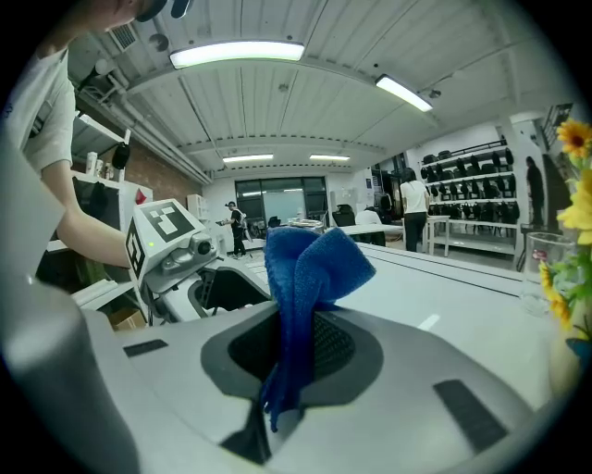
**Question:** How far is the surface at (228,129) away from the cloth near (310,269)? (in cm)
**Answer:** 327.0 centimetres.

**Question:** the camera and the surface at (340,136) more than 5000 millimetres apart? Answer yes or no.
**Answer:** No.

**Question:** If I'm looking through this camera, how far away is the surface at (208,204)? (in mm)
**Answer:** 3838 millimetres.

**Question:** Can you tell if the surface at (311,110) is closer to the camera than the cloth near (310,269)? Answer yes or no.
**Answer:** No.

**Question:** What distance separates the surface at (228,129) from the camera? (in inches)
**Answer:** 86.6 inches.

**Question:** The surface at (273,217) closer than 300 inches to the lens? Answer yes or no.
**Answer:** Yes.

